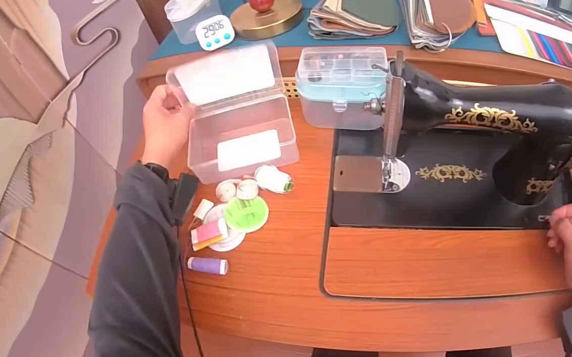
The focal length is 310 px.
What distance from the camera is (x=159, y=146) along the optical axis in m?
0.410

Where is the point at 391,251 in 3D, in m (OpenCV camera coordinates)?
(0.138, 0.097, 0.389)

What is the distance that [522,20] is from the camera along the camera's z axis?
438 mm

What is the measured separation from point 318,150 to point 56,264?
86.8 cm

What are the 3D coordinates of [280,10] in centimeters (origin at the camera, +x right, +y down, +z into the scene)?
(-1.4, -33.0, 55.3)

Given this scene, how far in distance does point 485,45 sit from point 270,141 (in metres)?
0.421

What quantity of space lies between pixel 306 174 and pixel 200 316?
0.852 feet

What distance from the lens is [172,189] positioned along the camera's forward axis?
0.401 metres

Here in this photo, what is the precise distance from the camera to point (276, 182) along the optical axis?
45.4cm

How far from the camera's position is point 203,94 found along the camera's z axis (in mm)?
493

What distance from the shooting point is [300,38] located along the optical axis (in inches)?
20.69

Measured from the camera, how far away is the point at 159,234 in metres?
0.349

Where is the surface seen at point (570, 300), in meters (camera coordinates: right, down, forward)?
(0.397, 0.169, 0.275)

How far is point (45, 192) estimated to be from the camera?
0.733 m

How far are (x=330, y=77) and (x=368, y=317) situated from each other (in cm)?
33.0

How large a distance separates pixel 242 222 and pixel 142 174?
0.512ft

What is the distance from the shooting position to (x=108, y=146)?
3.169ft
